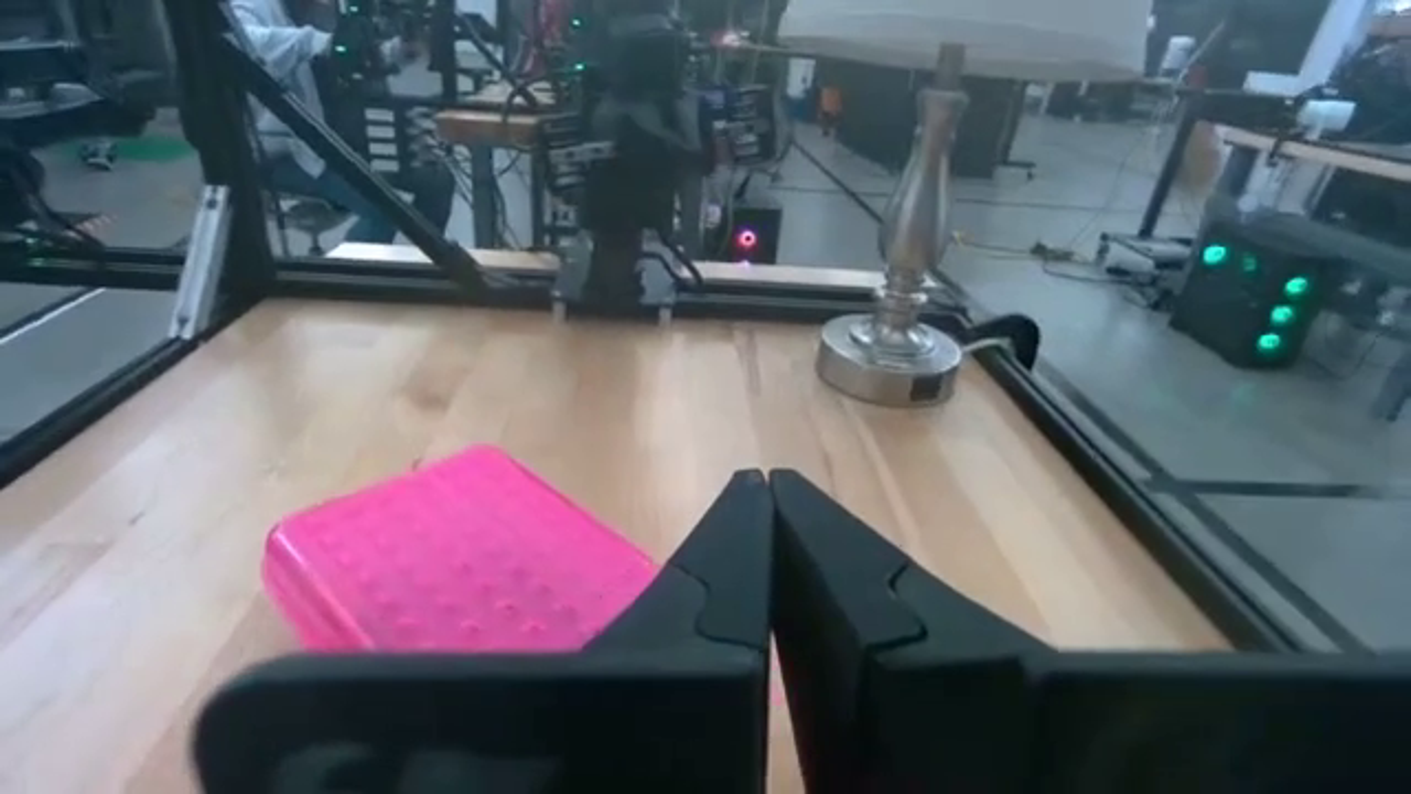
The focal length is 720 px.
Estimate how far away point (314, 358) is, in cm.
61.0
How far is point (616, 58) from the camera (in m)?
0.533
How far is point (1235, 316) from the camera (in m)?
2.961
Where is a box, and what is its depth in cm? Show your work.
Location: (453, 550)
Opposite edges: (263, 549), (638, 549)
Span in pixels = 638 - 263 = 375 px
True span ≈ 16.8 cm
Distance from the camera = focal length · true span / span in pixels = 720 · 16.8 / 375 = 32.3 cm
